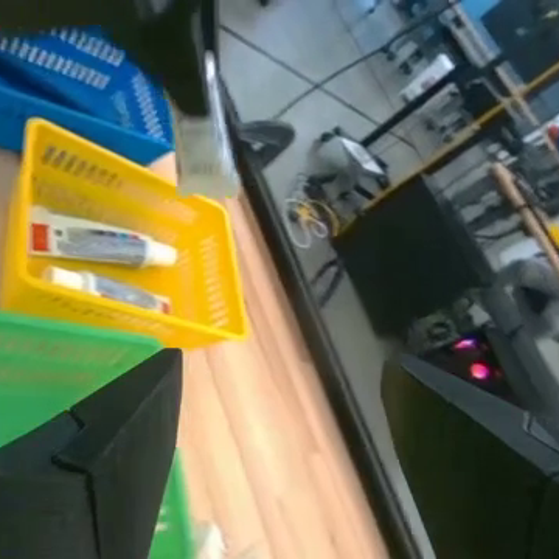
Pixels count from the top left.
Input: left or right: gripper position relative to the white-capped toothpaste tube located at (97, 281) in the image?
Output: right
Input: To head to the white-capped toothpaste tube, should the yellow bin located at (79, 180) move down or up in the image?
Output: down
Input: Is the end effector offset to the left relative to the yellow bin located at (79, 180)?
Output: no
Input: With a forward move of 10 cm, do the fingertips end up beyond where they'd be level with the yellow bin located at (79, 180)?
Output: no
